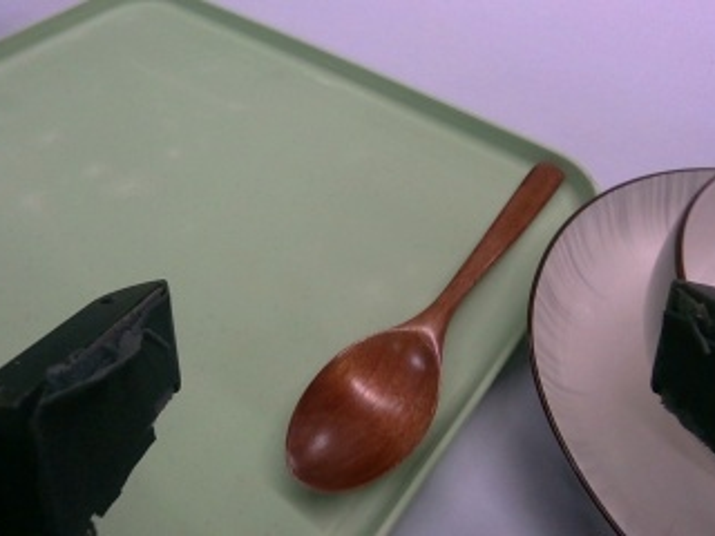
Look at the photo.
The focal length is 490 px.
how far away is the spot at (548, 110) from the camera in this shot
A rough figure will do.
Roughly 28 centimetres.

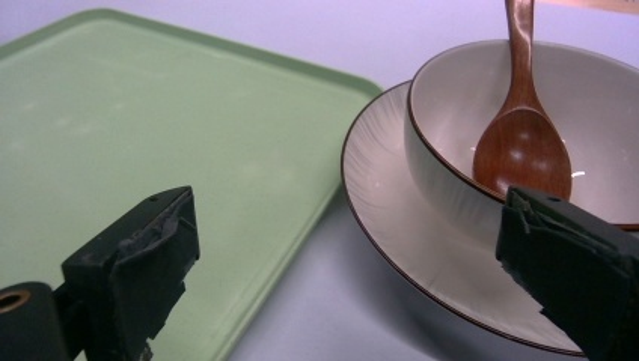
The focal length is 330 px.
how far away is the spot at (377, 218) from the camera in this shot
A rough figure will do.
Roughly 18 centimetres.

